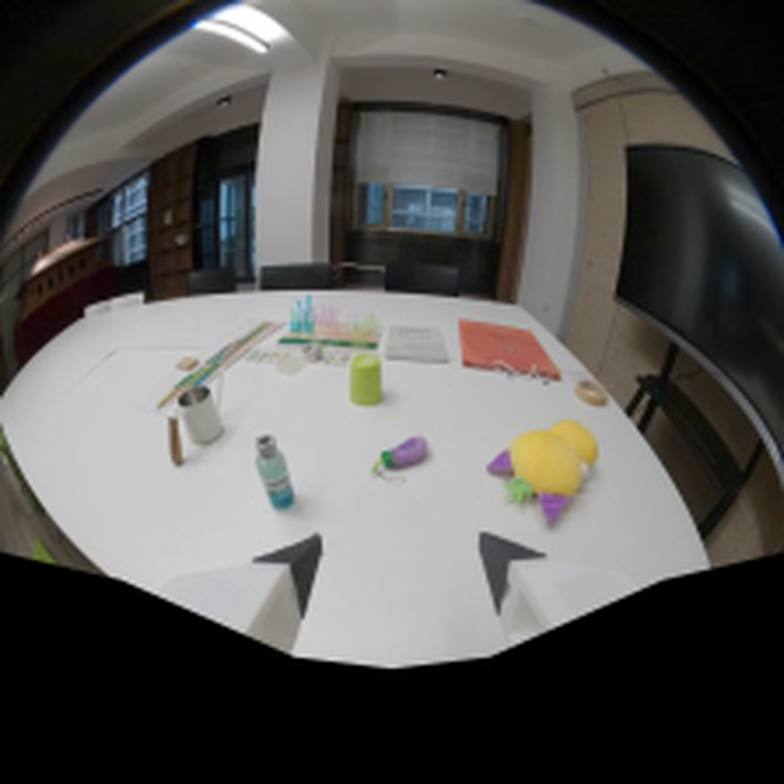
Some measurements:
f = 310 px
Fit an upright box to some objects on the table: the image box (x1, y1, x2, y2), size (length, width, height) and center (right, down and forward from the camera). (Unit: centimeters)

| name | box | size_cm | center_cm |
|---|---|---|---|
| small blue bottle | [256, 434, 294, 508] | [3.5, 2.9, 11.9] | [-15.5, 11.6, 37.3] |
| purple eggplant toy | [371, 438, 427, 472] | [8.8, 3.0, 3.1] | [1.2, 10.8, 48.5] |

